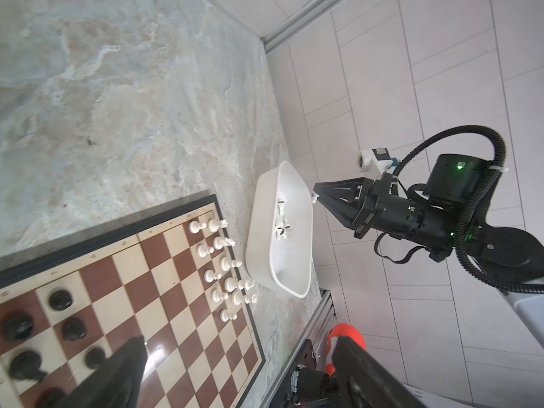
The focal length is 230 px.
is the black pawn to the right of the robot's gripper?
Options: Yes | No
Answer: No
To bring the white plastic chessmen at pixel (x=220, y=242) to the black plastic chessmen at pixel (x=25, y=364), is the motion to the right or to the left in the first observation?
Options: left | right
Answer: left
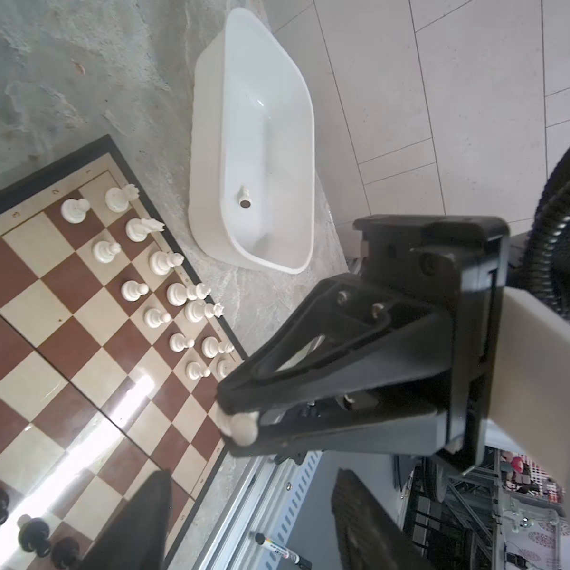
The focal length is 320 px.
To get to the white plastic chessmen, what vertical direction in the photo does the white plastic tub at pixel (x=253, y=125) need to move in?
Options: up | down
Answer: down
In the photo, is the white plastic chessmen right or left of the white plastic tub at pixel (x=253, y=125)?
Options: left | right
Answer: left
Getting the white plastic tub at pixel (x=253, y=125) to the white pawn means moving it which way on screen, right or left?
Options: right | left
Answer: left
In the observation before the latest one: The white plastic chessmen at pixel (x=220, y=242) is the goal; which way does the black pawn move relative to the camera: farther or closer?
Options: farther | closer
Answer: farther
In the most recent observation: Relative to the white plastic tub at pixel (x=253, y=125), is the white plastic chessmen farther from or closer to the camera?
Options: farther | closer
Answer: closer
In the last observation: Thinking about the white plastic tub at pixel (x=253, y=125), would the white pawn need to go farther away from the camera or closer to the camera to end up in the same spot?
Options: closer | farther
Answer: farther
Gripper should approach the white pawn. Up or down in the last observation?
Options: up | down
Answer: up
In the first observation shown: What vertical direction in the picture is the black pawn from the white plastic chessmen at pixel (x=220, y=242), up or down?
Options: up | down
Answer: down
